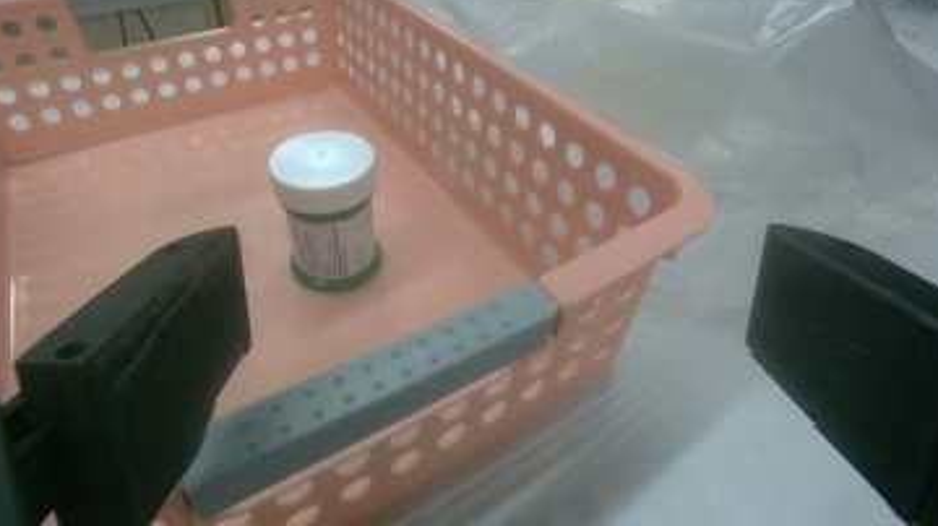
(1) Planning a pinch grasp: is the small white bottle narrower than the 20mm finger gap? Answer in JSON.
Solution: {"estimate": false}
(2) How far is it from the basket at (x=76, y=154) over to the small white bottle at (x=321, y=162) in mm? Answer in JSON.
Solution: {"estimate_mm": 189}
(3) Looking at this photo, is the basket or the small white bottle farther from where the picture was taken? Answer in JSON.
Solution: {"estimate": "basket"}
(4) how long the small white bottle in real life
(in mm) Answer in JSON.
Solution: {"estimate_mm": 65}
